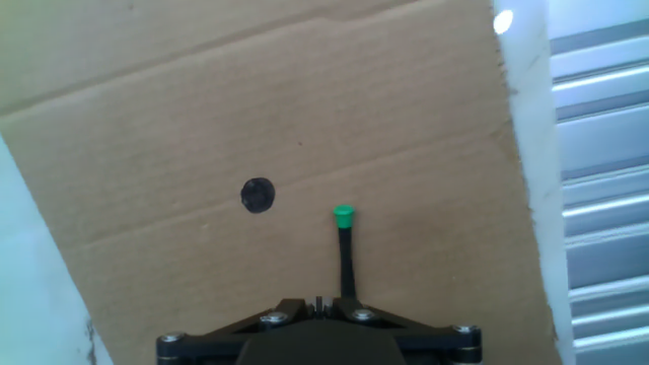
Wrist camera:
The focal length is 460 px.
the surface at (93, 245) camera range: 0.29 m.
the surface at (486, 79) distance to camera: 0.26 m.
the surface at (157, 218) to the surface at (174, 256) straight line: 0.03 m.
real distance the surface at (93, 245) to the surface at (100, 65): 0.11 m.
